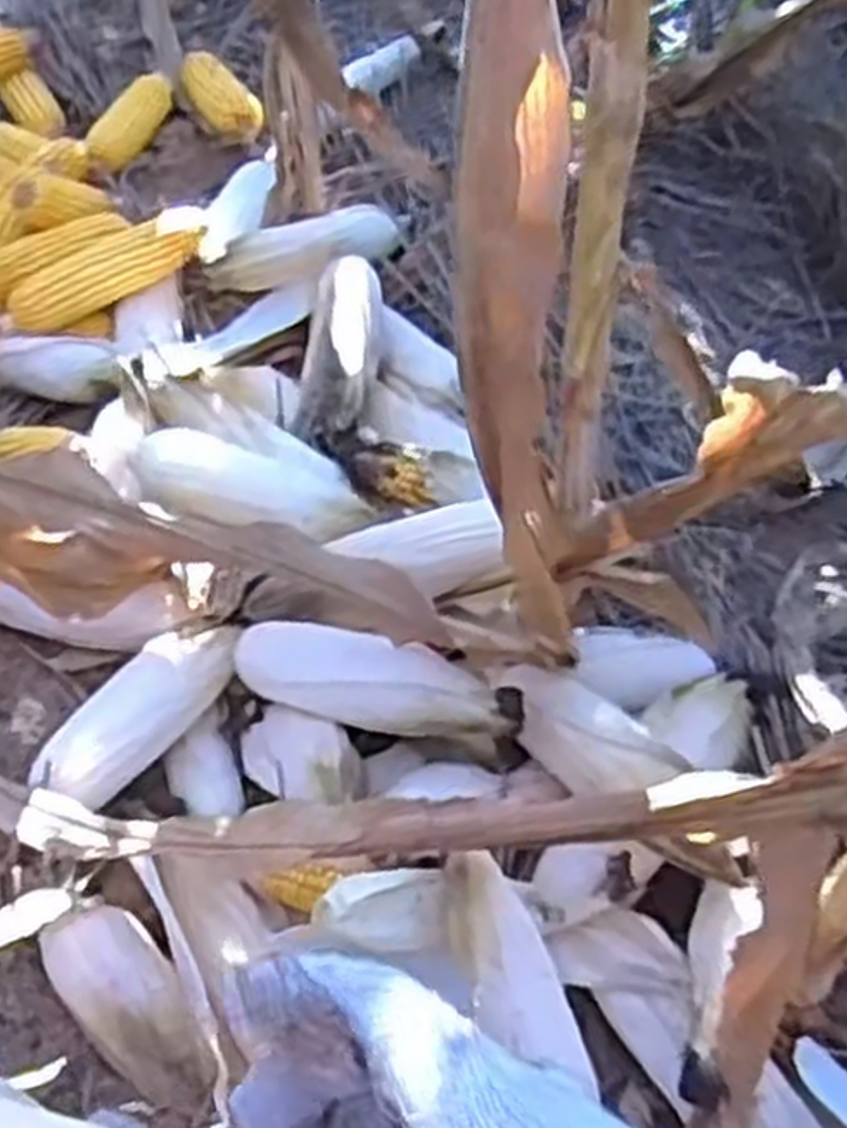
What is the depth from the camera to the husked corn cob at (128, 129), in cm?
140.9
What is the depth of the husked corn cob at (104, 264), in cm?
120.1
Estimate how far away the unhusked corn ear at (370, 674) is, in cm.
85.2
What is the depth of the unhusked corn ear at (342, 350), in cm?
107.4
